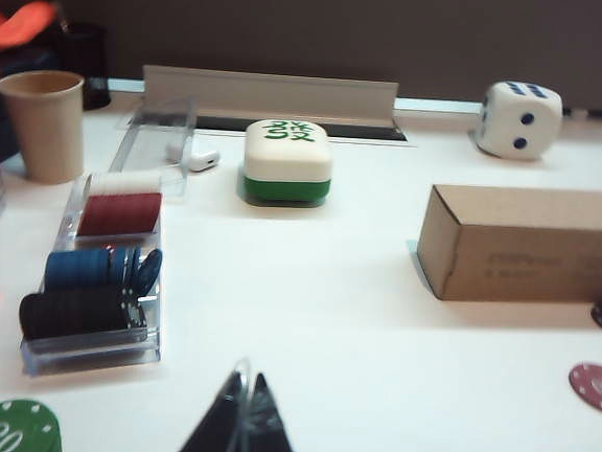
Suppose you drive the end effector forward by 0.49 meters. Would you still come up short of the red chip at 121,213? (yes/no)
No
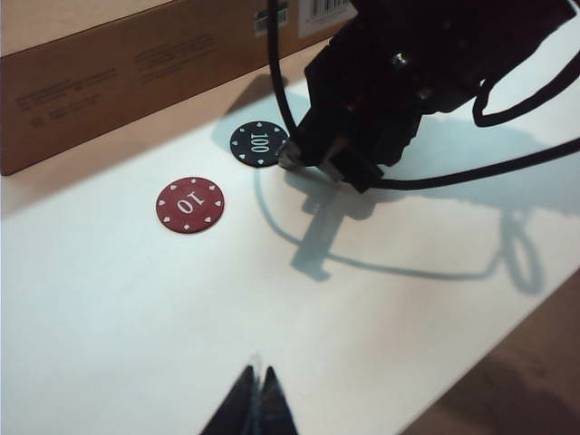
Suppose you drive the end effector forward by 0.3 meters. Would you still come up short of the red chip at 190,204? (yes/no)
No
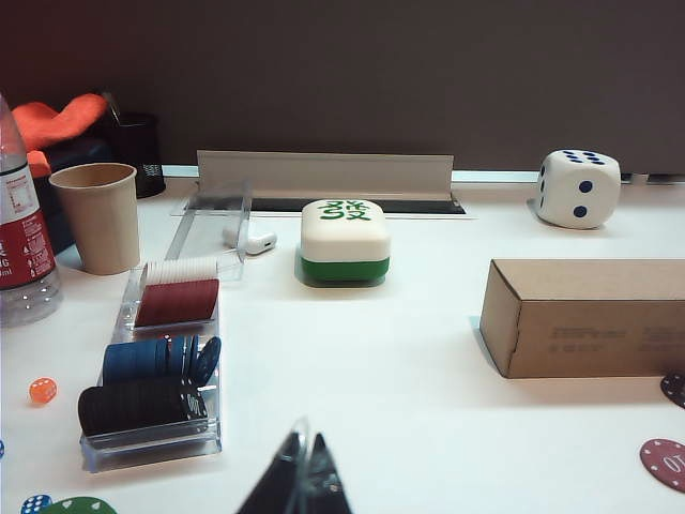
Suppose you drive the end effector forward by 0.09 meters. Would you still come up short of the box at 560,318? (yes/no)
Yes
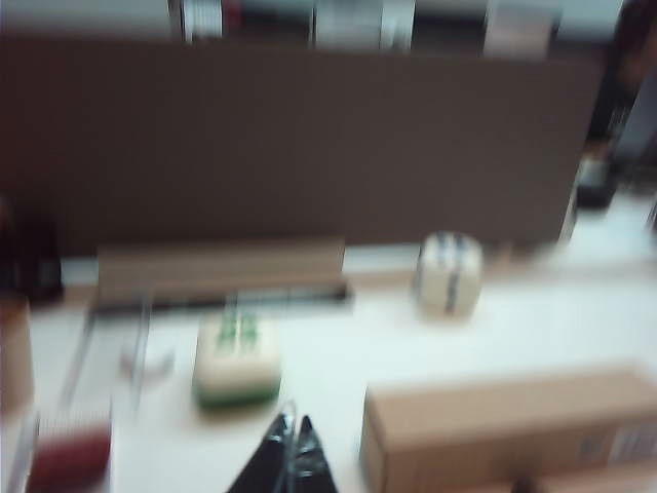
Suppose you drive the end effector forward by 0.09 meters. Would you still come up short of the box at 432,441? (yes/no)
Yes
